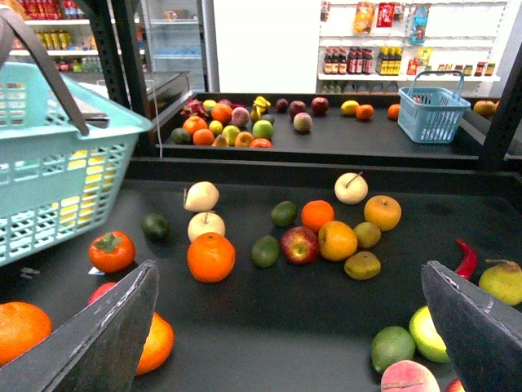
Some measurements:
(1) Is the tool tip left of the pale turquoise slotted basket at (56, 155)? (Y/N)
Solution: N
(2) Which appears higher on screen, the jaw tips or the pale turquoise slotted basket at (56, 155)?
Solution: the pale turquoise slotted basket at (56, 155)
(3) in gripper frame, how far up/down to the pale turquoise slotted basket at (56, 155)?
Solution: down by 8.2 centimetres
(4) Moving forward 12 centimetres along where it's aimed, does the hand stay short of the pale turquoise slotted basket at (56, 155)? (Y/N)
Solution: Y
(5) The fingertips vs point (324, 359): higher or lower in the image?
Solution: higher
